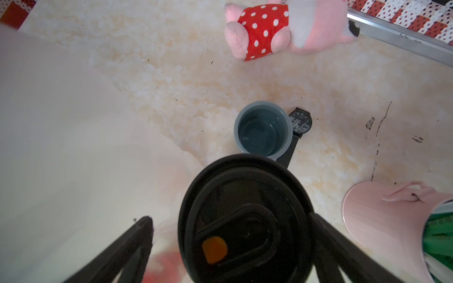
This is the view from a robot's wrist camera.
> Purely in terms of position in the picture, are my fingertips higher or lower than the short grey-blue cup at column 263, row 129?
Lower
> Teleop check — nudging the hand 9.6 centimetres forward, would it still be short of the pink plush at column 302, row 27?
Yes
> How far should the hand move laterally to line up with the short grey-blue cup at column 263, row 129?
Right 5.8 centimetres
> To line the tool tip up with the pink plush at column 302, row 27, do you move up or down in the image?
Up
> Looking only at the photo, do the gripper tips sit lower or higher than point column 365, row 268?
Higher
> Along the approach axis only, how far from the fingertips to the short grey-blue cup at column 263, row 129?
18.5 centimetres
